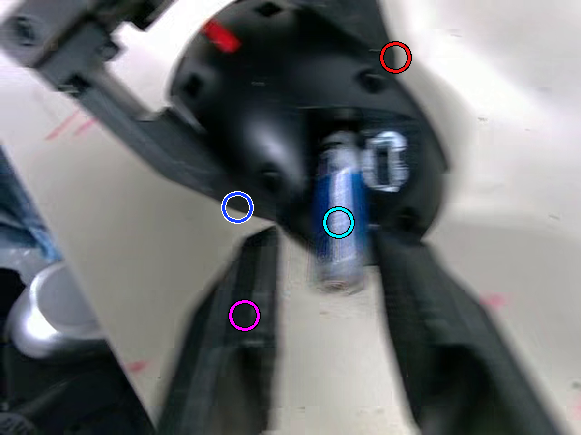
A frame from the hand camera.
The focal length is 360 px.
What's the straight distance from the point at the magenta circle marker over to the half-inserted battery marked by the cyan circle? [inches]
My estimate is 1.5 inches.

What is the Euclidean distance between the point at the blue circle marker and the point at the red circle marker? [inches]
The distance is about 2.7 inches.

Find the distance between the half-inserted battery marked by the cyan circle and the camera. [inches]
It's 3.7 inches away.

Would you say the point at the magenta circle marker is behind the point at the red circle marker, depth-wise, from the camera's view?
No.

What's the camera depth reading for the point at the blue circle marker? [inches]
Close to 4.6 inches.

